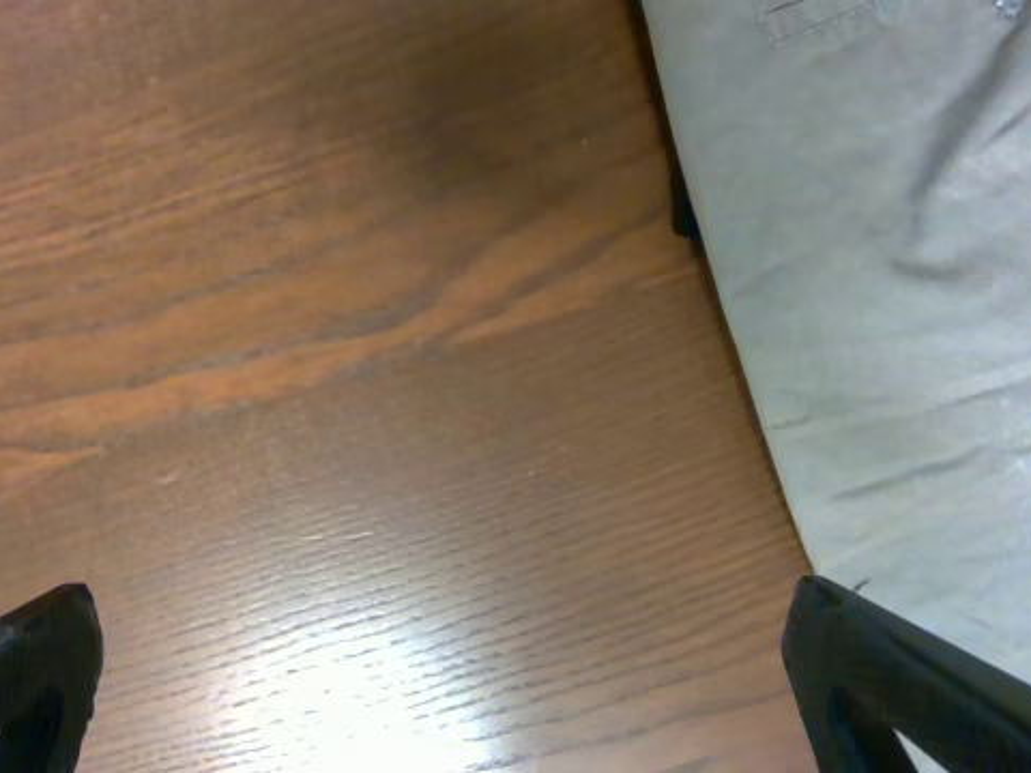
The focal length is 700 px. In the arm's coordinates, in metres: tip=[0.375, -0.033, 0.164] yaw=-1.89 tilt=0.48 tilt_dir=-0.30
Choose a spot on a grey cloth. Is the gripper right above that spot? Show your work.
Grey cloth: pixel (903, 127)
Where the gripper would land: (442, 497)
Offset right in the image ≈ 0.151 m
Offset up in the image ≈ 0.127 m
Image right, in the arm's axes = (cos(yaw), sin(yaw)) = (cos(-1.89), sin(-1.89)) = (-0.314, -0.949)
Image up, in the arm's axes = (-sin(yaw), cos(yaw)) = (0.949, -0.314)
Move = offset right · image right + offset up · image up = 0.151 · (-0.314, -0.949) + 0.127 · (0.949, -0.314) = (0.073, -0.183) m
New position = tip + move = (0.375, -0.033) + (0.073, -0.183) = (0.448, -0.216) m
Length of the move = √(0.073² + (-0.183)²) = 0.197 m
Lined up (within 0.02 m)? 0.197 ≥ 0.02, so no
